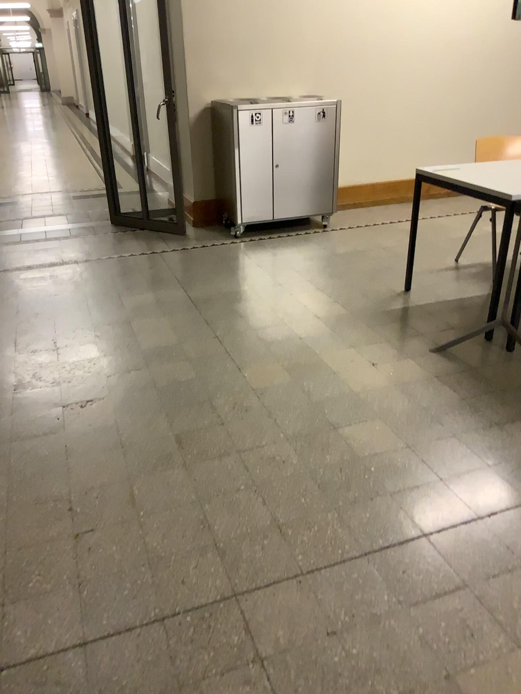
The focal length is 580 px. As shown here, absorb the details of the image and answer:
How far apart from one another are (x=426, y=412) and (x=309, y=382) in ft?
1.70

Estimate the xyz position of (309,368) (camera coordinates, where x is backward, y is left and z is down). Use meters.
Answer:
(-2.69, -0.23, 0.14)

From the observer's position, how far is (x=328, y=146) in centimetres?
470

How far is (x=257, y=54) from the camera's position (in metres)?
4.88

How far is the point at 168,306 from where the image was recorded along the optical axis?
3.43m

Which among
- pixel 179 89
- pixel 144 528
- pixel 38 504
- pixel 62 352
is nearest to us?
pixel 144 528

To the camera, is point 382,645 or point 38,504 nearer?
point 382,645

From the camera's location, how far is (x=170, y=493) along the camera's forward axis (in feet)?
6.43

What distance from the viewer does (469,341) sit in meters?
2.92

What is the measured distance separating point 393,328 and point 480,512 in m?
1.39

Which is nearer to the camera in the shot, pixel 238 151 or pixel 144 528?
pixel 144 528

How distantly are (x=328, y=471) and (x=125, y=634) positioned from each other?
33.8 inches

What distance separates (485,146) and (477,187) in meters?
1.19

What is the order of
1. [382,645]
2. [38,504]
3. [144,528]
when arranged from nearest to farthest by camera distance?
[382,645] → [144,528] → [38,504]

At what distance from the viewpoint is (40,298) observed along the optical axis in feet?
11.9

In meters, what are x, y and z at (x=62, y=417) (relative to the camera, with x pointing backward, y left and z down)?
(-2.39, 0.81, 0.32)

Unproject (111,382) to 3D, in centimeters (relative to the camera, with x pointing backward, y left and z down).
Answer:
(-265, 68, 20)

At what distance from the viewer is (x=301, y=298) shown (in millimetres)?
3484

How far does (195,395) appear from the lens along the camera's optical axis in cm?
252

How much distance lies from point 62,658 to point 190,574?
0.38 meters

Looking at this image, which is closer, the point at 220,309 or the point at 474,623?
the point at 474,623

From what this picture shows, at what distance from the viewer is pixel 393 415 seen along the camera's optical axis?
235 centimetres

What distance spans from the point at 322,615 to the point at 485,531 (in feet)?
1.95
